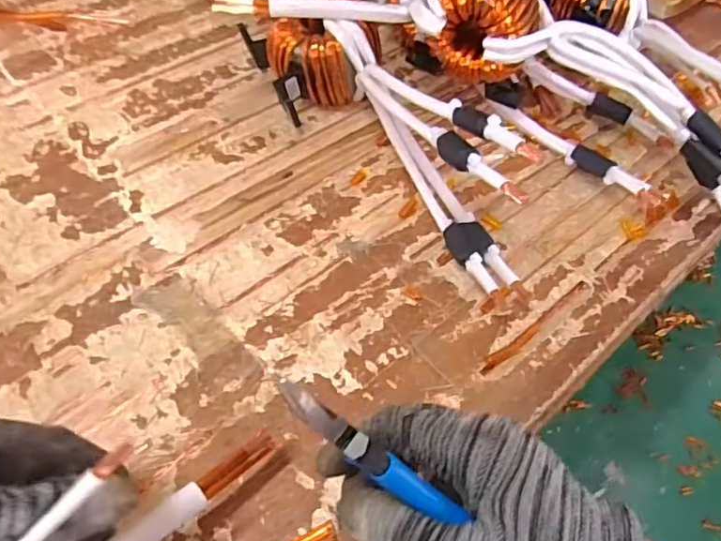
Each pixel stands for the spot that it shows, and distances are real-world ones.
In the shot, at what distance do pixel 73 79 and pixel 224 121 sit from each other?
0.134 meters

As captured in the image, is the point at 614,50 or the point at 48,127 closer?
the point at 614,50

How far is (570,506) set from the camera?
0.205 metres

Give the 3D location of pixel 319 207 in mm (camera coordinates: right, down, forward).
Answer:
(-27, -45, 424)

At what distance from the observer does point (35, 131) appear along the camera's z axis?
475 mm

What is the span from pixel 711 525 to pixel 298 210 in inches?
38.47

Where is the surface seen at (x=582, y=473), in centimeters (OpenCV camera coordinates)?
(42.6, 38.9, 104.2)

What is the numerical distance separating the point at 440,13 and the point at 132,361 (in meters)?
0.306

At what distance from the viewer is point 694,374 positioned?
1.094 metres

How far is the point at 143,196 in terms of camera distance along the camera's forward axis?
1.425 feet

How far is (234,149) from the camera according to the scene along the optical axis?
462mm

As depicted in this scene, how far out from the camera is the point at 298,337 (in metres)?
0.362

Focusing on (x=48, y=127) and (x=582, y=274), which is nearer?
(x=582, y=274)

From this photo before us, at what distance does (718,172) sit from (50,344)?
0.426m

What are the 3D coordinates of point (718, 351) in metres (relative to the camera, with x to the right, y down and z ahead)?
(0.761, 0.172, 1.123)

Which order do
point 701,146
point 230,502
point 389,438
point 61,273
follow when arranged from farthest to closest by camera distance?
point 61,273 > point 701,146 > point 230,502 > point 389,438

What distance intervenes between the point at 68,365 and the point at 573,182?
364 millimetres

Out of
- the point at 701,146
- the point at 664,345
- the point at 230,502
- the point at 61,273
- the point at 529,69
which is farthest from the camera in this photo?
the point at 664,345

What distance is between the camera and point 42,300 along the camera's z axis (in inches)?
15.14

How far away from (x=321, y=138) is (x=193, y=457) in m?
0.260

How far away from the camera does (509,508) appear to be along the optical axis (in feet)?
0.657

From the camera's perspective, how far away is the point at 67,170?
0.449 m

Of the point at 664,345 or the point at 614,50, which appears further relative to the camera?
the point at 664,345
